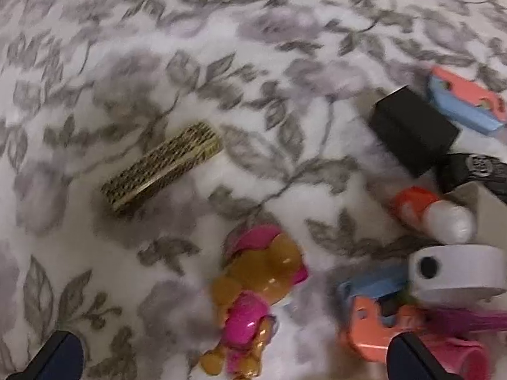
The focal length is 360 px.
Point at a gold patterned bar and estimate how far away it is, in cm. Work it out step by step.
Pixel: (161, 169)
Opposite edges: (107, 205), (215, 130)
Apparent span = √((215 − 107)² + (205 − 130)²) = 131 px
Actual span ≈ 8.1 cm
Distance = focal length × actual span ÷ apparent span = 360 × 8.1 ÷ 131 = 22.3 cm
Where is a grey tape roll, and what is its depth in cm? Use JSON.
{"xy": [458, 274], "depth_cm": 13.4}
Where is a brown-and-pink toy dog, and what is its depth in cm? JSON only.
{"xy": [254, 298], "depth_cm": 16.3}
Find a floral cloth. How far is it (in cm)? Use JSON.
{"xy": [116, 23], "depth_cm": 29.6}
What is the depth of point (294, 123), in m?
0.238
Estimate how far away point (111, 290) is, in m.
0.203
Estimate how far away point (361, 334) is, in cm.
16.6
